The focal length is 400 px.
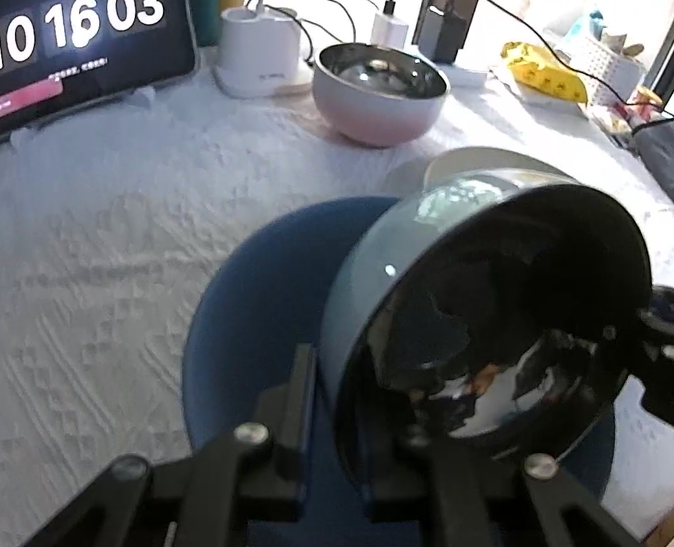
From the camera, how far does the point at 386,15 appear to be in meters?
0.363

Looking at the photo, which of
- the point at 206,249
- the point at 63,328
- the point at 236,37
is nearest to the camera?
the point at 63,328

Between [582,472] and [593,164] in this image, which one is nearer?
[582,472]

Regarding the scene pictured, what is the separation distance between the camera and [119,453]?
15.6 centimetres

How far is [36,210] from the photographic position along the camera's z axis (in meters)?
0.228

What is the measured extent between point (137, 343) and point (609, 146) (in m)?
0.585

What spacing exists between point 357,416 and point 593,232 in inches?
3.67

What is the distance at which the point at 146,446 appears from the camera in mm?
162

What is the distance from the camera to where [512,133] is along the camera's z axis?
0.400 meters

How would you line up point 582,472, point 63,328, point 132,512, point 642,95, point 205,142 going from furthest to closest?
1. point 642,95
2. point 205,142
3. point 63,328
4. point 582,472
5. point 132,512

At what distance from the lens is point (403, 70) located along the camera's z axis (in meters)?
0.332

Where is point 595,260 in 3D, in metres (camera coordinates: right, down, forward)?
(0.087, -0.004, 0.113)

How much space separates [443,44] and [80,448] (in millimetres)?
509

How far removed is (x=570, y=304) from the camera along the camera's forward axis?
126mm

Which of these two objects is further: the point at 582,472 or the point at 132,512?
the point at 582,472

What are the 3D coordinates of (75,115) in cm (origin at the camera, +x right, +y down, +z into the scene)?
(-25.0, -15.0, 29.7)

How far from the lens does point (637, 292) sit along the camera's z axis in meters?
0.102

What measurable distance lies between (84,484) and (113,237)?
6.10 inches

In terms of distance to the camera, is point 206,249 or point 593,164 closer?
point 206,249

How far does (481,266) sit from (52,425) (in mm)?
211

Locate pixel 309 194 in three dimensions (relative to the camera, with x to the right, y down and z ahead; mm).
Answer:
(-20, -58, 284)

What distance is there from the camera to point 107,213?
24.0cm

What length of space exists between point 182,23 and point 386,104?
9.05 inches
